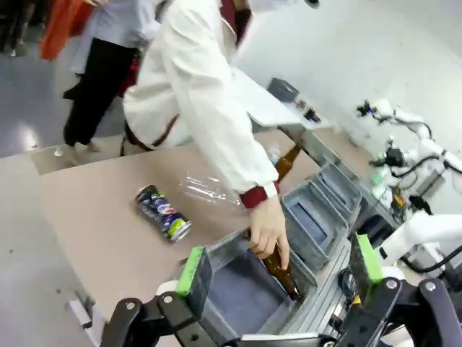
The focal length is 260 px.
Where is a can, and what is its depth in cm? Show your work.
Pixel: (156, 207)
Opposite edges: (153, 221), (170, 204)
Size in pixels = √((170 - 153)² + (221 - 204)²) = 24 px
True size ≈ 5.2 cm
Distance from the camera = focal length × true size / size in pixels = 260 × 5.2 / 24 = 56.3 cm
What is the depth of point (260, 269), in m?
0.608
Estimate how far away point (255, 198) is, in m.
0.531
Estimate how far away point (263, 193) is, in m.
0.532
